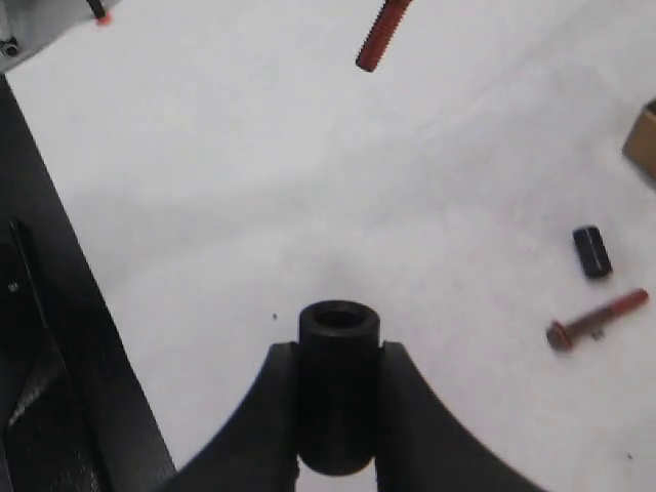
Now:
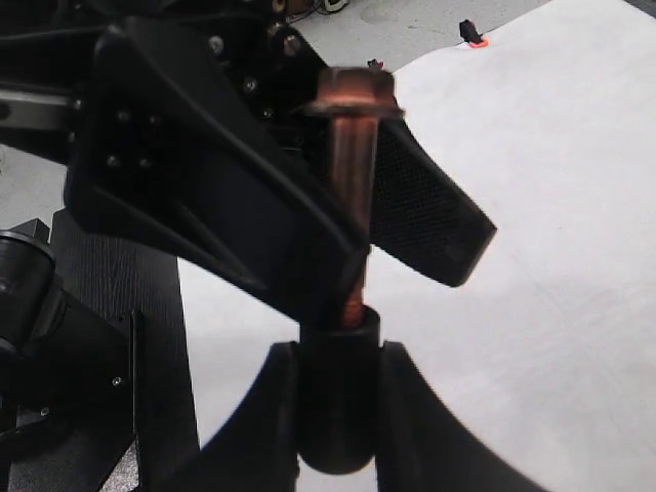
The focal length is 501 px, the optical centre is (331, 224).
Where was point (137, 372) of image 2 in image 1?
[32, 273]
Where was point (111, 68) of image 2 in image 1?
moved
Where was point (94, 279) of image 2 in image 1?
out of view
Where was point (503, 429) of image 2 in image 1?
[373, 232]
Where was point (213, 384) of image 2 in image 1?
[113, 265]
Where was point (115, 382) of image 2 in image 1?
[11, 288]
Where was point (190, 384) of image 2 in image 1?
[89, 271]
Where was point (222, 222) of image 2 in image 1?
moved
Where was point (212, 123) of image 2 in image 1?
moved
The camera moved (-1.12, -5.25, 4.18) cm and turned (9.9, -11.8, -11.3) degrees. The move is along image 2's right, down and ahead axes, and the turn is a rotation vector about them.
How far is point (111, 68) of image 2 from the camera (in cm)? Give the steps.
Same point in image 1: it moved, so can't triangulate
Depth ≈ 10.4 cm
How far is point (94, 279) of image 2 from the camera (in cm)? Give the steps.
Same point in image 1: out of view, so can't triangulate
Depth ≈ 57.9 cm
